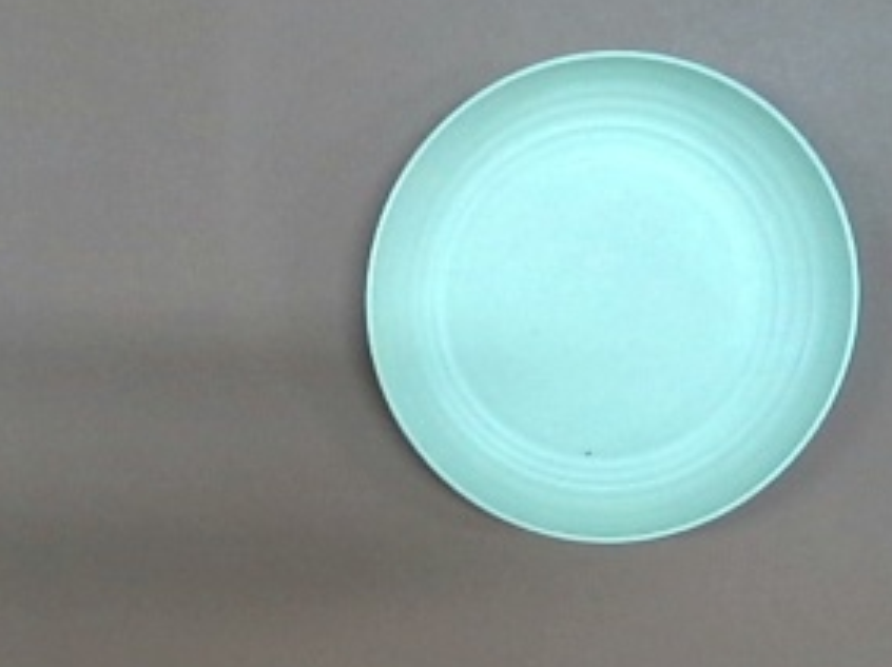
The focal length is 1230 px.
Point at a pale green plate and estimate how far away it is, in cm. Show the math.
Pixel: (618, 276)
Edges: (368, 298), (855, 298)
Size in pixels = 855 - 368 = 487 px
Real size ≈ 22.4 cm
Distance from the camera = focal length * real size / size in pixels = 1230 * 22.4 / 487 = 56.6 cm
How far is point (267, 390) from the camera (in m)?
0.599
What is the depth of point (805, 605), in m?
0.606
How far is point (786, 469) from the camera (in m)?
0.568
